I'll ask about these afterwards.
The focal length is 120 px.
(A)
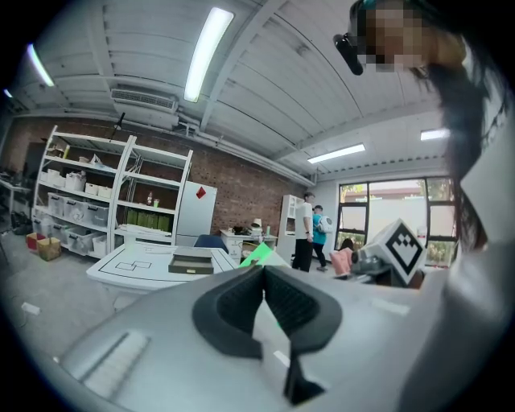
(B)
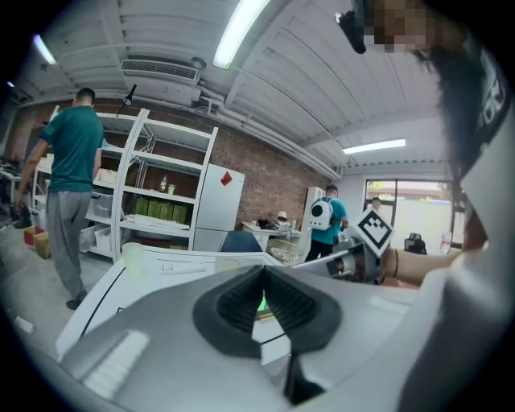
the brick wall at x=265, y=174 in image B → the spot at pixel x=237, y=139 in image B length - 3 feet
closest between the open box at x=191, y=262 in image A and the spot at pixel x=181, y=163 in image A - the open box at x=191, y=262 in image A
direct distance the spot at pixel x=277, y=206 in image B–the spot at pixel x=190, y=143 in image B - 7 feet
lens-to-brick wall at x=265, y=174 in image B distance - 8 feet
